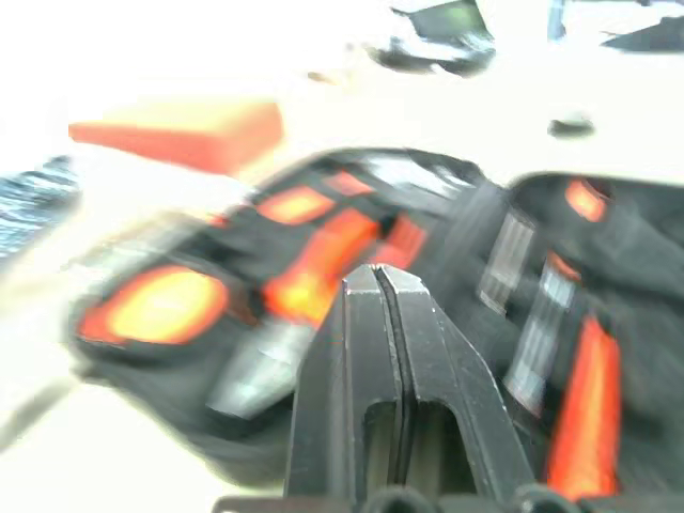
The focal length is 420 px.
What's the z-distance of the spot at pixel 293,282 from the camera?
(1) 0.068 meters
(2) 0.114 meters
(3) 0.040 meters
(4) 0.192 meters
(4)
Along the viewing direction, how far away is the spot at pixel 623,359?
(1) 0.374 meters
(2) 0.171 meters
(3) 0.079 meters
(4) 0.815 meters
(2)
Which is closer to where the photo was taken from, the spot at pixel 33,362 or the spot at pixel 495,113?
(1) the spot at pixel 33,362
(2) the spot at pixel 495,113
(1)
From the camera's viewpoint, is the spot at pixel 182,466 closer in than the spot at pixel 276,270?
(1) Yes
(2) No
(1)
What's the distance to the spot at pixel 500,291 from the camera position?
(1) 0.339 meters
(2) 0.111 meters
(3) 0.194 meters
(3)
